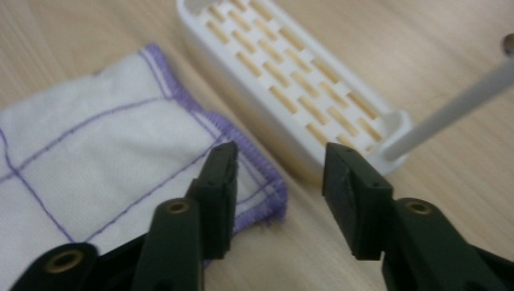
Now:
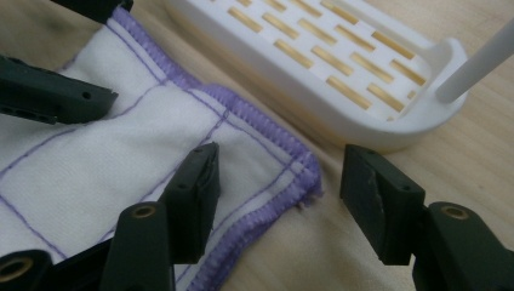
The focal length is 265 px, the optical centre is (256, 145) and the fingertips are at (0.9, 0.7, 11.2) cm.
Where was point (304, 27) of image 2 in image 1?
[295, 79]
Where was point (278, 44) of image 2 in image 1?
[272, 90]
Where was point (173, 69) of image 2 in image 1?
[181, 93]
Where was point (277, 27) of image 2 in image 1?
[273, 75]
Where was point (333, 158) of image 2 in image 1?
[302, 189]
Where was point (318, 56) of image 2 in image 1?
[302, 105]
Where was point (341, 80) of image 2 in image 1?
[317, 128]
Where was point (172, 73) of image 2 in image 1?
[179, 95]
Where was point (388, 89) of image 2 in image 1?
[353, 141]
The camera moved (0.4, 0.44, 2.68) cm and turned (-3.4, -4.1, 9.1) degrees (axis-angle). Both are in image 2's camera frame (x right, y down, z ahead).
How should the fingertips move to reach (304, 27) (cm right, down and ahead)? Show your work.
Same point in image 1: (295, 79)
Lens distortion: small
Without the rotation = (295, 79) rotated by (3.4, 4.1, -9.1) degrees = (303, 54)
Shift in y = 54 − 27 = 27 px
Pixels from centre = 54 − 145 = -91 px
Depth = (focal length × move down − pixels from centre × move ahead) / shift = (265 × 0.44 − (-91) × 2.68) / 27 = (116.6 − (-243.88)) / 27 = 360.48 / 27 = 13.4 cm
Right of the camera = (x − centre x) × depth / focal length = (304 − 256) × 13.4 / 265 = 2.4 cm
Down from the camera = (y − centre y) × depth / focal length = (27 − 145) × 13.4 / 265 = -6.0 cm
From the fingertips = (right, down, depth) − fingertips = (2.4, -6.0, 13.4) − (0.9, 0.7, 11.2) = (1.5, -6.7, 2.2) cm
Would the fingertips close on that exact spot? no
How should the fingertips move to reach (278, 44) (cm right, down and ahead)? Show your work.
Same point in image 1: (272, 90)
Lens distortion: small
Without the rotation = (272, 90) rotated by (3.4, 4.1, -9.1) degrees = (281, 70)
Shift in y = 70 − 44 = 26 px
Pixels from centre = 70 − 145 = -75 px
Depth = (focal length × move down − pixels from centre × move ahead) / shift = (265 × 0.44 − (-75) × 2.68) / 26 = (116.6 − (-201)) / 26 = 317.6 / 26 = 12.2 cm
Right of the camera = (x − centre x) × depth / focal length = (278 − 256) × 12.2 / 265 = 1.0 cm
Down from the camera = (y − centre y) × depth / focal length = (44 − 145) × 12.2 / 265 = -4.6 cm
From the fingertips = (right, down, depth) − fingertips = (1.0, -4.6, 12.2) − (0.9, 0.7, 11.2) = (0.1, -5.3, 1.0) cm
Would the fingertips close on that exact spot? no
